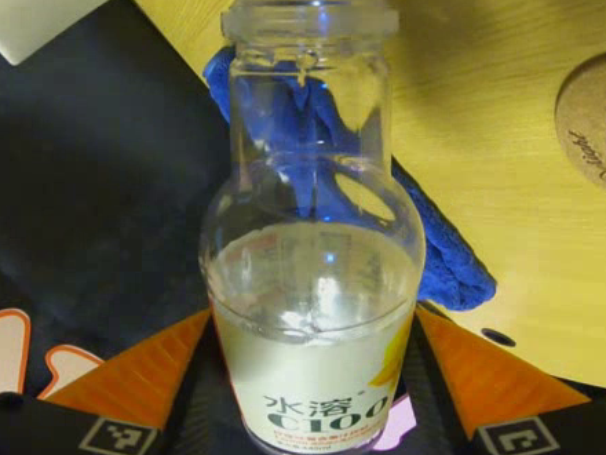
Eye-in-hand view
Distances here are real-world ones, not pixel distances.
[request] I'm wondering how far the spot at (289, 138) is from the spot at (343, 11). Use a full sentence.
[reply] The spot at (289, 138) lies at a distance from the spot at (343, 11) of about 3.3 cm.
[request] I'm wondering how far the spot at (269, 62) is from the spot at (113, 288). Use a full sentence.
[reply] The spot at (269, 62) lies at a distance from the spot at (113, 288) of about 43.0 cm.
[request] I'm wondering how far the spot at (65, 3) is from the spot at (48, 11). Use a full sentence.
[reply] The spot at (65, 3) lies at a distance from the spot at (48, 11) of about 1.8 cm.
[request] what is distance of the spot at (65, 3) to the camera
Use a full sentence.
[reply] The distance between the lens and the spot at (65, 3) is 26.3 cm.
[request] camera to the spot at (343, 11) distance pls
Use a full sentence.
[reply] From the lens, the spot at (343, 11) is about 7.9 cm away.
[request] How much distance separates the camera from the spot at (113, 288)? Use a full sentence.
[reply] The range from the camera to the spot at (113, 288) is 44.7 cm.
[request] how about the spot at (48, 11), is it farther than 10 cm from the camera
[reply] yep
